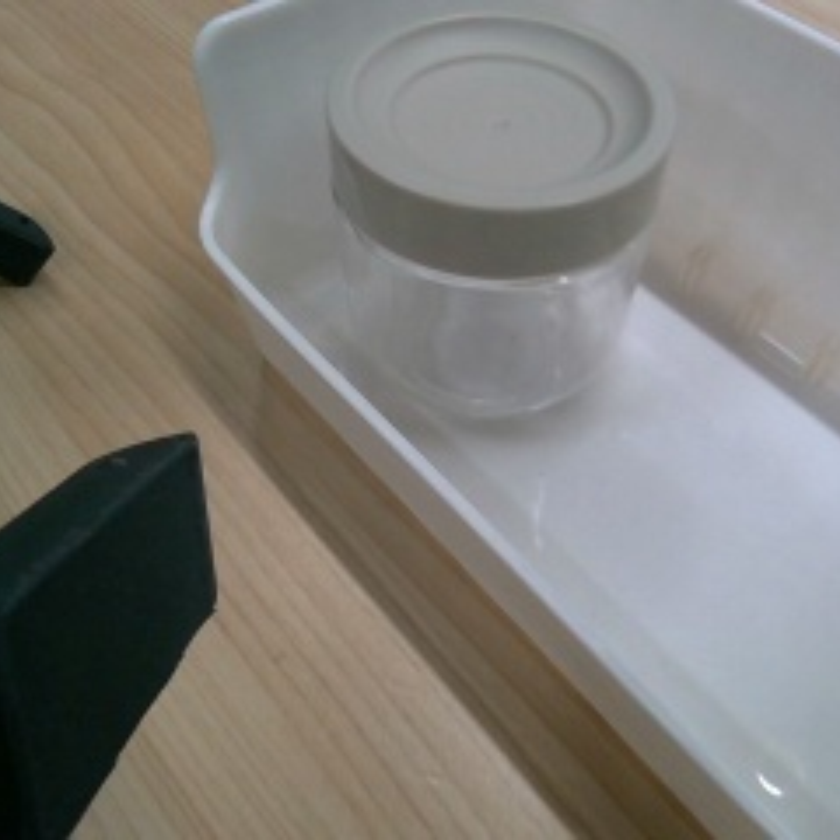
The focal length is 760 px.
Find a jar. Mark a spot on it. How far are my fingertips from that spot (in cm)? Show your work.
Where the fingertips would meet: at (556, 463), depth: about 11.2 cm
Jar: at (498, 120), depth: about 17.7 cm
Forward = object depth - fingertip depth = 17.7 - 11.2 = 6.5 cm
Right of the fingertips: about -0.8 cm
Down from the fingertips: about -7.6 cm
Straight-line distance = sqrt(forward^2 + right^2 + down^2) = sqrt(6.5^2 + (-0.8)^2 + (-7.6)^2) = 10.0 cm
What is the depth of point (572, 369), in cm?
20.8
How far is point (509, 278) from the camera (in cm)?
16.3
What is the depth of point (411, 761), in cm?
17.6
